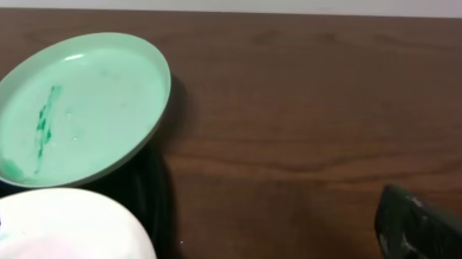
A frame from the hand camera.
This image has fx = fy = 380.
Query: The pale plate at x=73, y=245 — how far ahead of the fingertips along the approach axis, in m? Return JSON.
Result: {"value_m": 0.114}
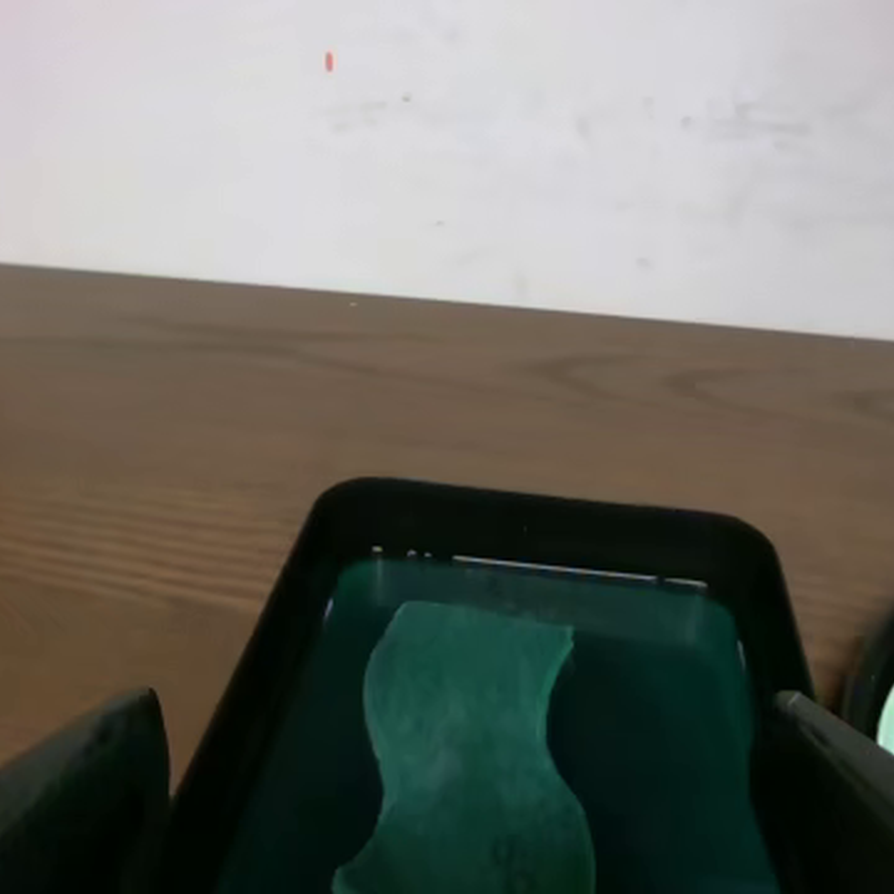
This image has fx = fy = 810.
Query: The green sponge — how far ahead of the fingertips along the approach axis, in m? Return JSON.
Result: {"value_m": 0.085}
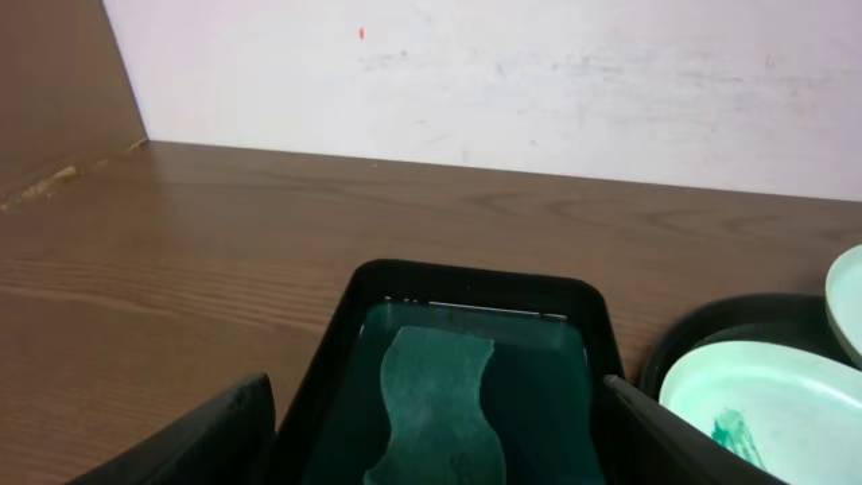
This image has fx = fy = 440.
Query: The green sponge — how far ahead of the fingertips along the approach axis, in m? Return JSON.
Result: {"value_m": 0.085}
